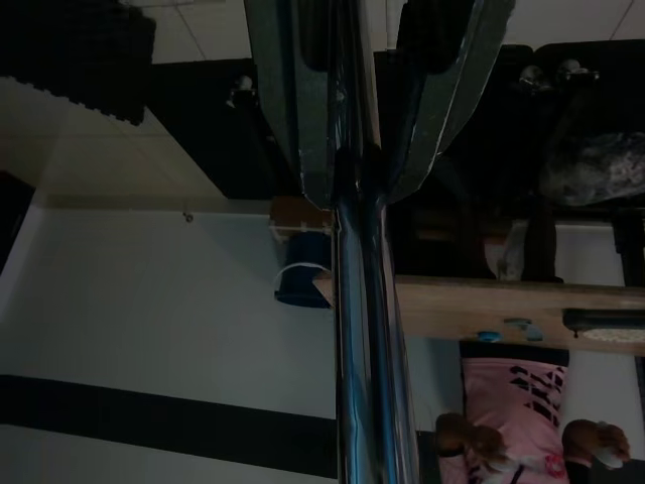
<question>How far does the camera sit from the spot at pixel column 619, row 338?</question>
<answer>Around 88.3 centimeters</answer>
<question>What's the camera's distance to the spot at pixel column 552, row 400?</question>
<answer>Around 106.9 centimeters</answer>
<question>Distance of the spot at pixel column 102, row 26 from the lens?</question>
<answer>Around 96.8 centimeters</answer>
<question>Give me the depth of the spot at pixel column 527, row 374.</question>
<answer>Around 107.8 centimeters</answer>
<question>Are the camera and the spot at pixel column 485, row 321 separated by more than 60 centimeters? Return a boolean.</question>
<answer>True</answer>
